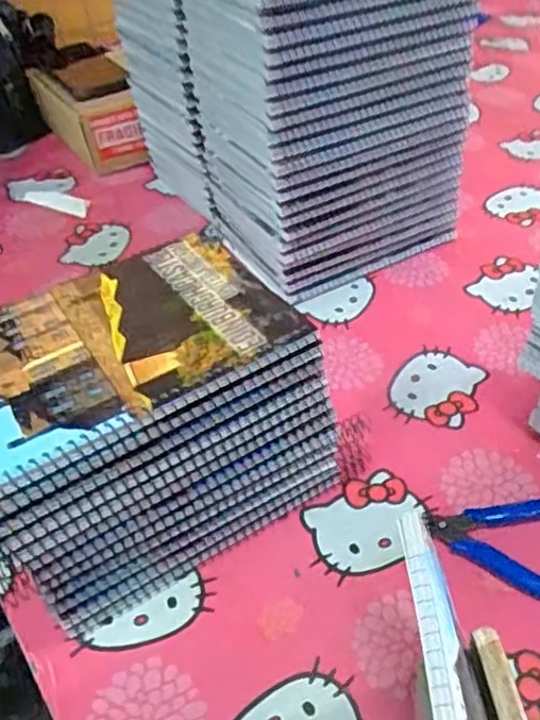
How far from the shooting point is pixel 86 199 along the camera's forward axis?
85.7 cm

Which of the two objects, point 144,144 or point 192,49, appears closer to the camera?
point 192,49

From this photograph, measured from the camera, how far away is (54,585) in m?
0.39

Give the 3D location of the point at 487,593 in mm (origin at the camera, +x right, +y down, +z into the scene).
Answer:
(131, 141, 386)

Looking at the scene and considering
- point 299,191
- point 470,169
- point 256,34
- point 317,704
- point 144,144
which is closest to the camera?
point 317,704

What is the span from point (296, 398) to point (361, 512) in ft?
0.33

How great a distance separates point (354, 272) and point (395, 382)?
0.16 m

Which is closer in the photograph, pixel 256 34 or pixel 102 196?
pixel 256 34

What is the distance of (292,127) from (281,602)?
1.181ft

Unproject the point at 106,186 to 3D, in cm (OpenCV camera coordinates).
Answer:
(-19.0, -20.3, 87.6)

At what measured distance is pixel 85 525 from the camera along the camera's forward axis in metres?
0.38

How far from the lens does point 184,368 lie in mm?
385

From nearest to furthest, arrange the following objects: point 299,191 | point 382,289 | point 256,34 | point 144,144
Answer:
1. point 256,34
2. point 299,191
3. point 382,289
4. point 144,144

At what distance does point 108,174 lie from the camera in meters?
0.89

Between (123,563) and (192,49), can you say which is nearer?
(123,563)

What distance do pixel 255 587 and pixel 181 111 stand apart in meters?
0.49

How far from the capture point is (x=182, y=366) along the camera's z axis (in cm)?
38.6

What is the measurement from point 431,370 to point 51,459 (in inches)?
12.60

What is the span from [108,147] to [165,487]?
2.011 feet

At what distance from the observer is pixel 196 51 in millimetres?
638

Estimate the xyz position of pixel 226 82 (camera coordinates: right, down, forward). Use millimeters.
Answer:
(-32, -228, 604)

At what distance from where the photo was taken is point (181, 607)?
421mm

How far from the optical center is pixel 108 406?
0.36 metres
